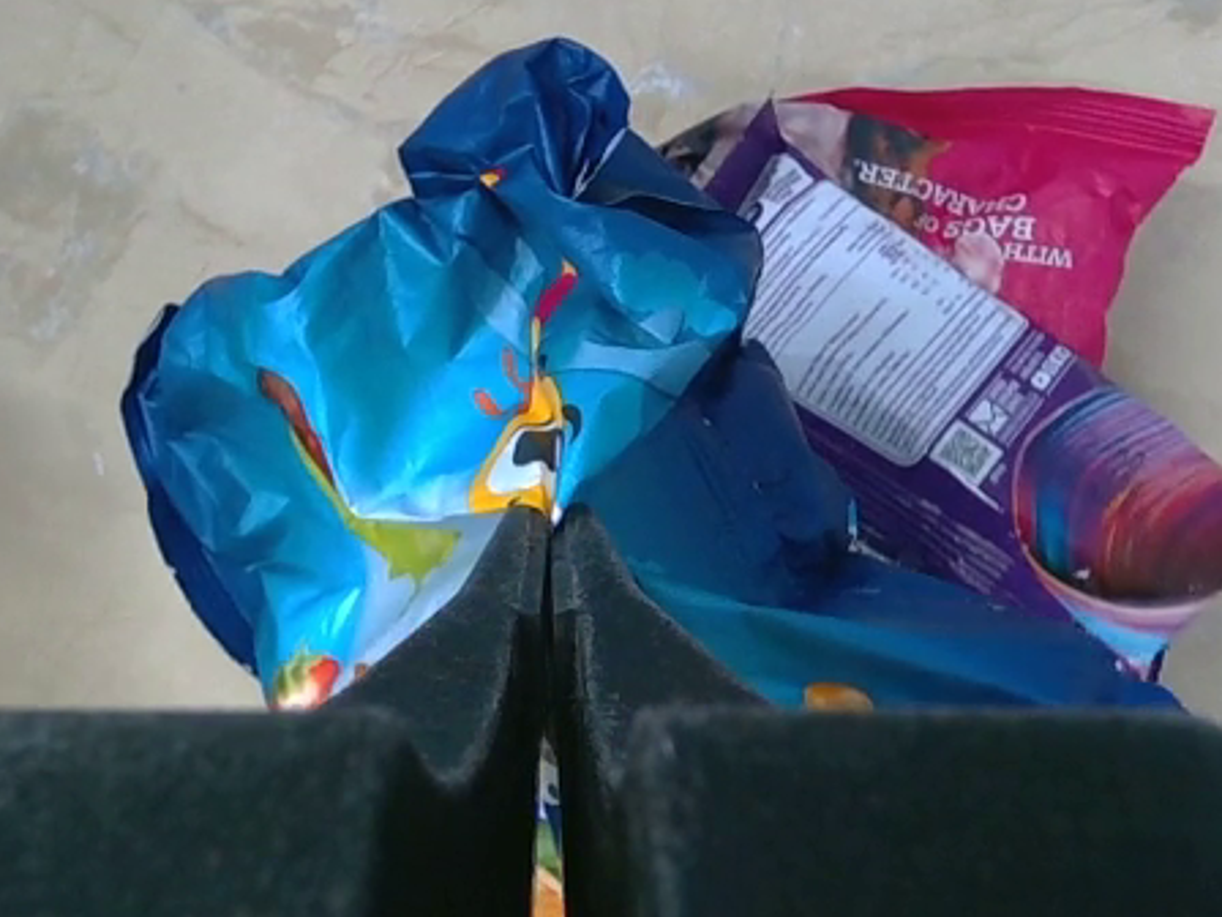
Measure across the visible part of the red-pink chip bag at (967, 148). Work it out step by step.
Real span ~ 8.1 cm
Edge pixels: (846, 90), (1136, 229)
Span in the image = sqrt((1136 - 846)**2 + (229 - 90)**2) = 322 px
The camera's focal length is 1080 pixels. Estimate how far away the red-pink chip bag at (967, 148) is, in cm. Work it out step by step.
Depth = focal length * real span / span in the image = 1080 * 8.1 / 322 = 27.2 cm
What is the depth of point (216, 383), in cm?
19.3
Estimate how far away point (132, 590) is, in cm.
35.0
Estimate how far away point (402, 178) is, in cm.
36.3
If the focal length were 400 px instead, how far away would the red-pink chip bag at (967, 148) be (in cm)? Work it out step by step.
Depth = focal length * real span / span in the image = 400 * 8.1 / 322 = 10.1 cm
